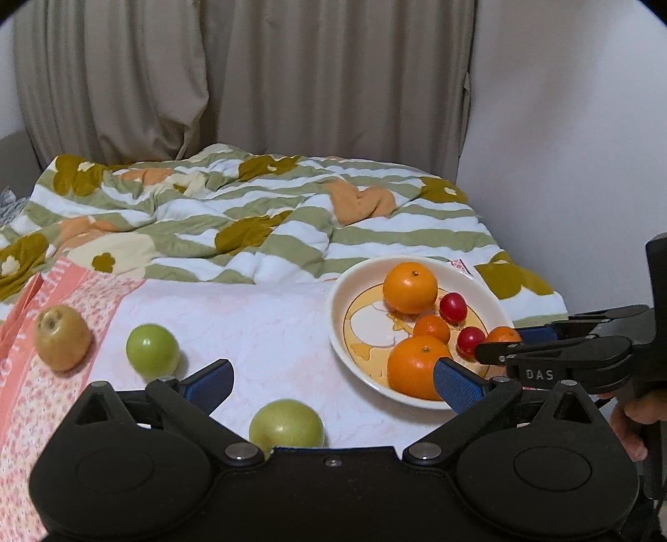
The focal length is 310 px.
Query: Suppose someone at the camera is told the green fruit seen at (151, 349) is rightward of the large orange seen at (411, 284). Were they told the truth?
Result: no
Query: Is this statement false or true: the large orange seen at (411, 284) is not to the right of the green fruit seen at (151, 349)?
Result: false
